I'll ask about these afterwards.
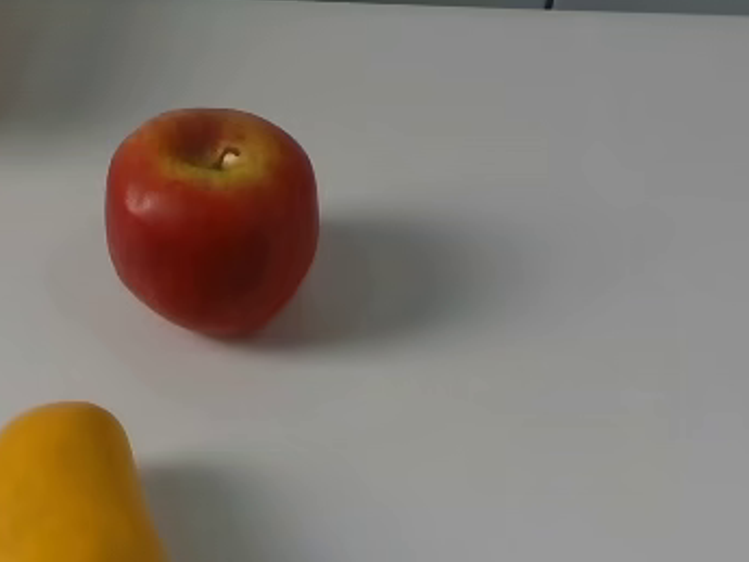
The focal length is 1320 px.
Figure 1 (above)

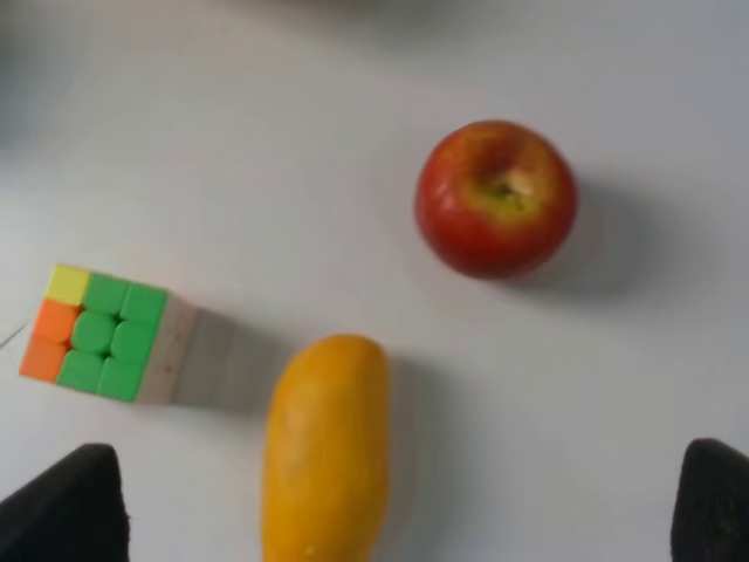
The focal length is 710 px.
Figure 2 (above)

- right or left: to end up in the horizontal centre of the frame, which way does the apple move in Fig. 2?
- left
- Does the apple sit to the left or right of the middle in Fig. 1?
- left
